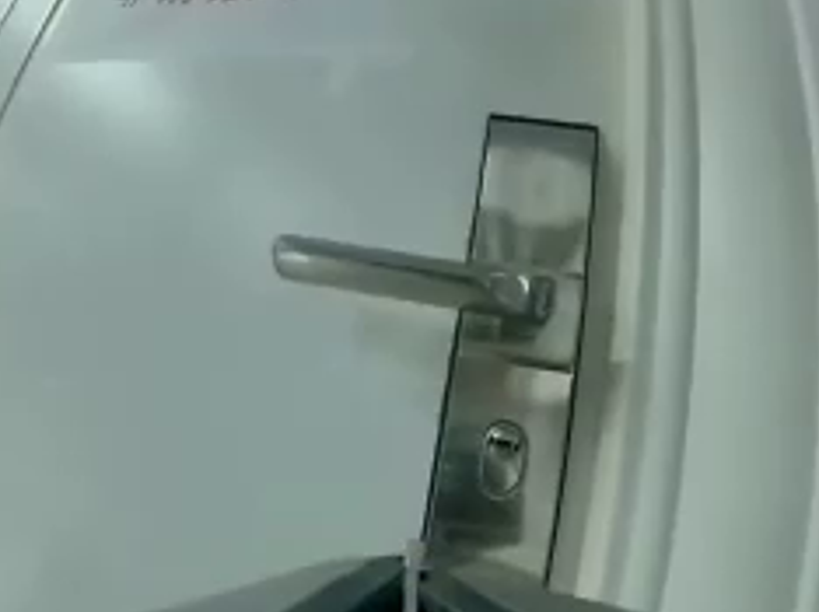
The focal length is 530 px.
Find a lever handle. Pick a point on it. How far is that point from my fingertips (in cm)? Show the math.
Where the fingertips would meet: pixel (395, 553), depth ≈ 10.7 cm
Lever handle: pixel (460, 288), depth ≈ 23.3 cm
Forward = object depth − fingertip depth = 23.3 − 10.7 = 12.6 cm
Right of the fingertips ≈ 2.1 cm
Down from the fingertips ≈ -6.1 cm
Straight-line distance = √(forward² + right² + down²) = √(12.6² + 2.1² + (-6.1)²) = 14.2 cm
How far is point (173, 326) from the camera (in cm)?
31.8
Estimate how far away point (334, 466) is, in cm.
28.7
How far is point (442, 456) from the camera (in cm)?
27.7
